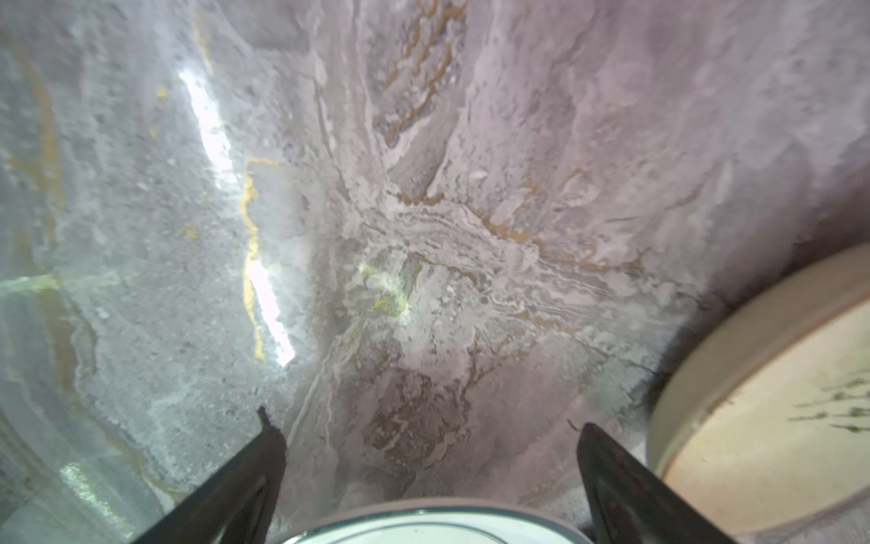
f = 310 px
Input: how far is the plate at (759, 440) off the gripper centerline, left or right?
[A] left by 19.7 centimetres
[B] right by 19.7 centimetres
Output: [B]
Input: Along the approach axis only, how far from the fingertips to the plate at (759, 440)?
[A] 8.9 centimetres
[B] 3.4 centimetres
[C] 5.5 centimetres
Output: [C]
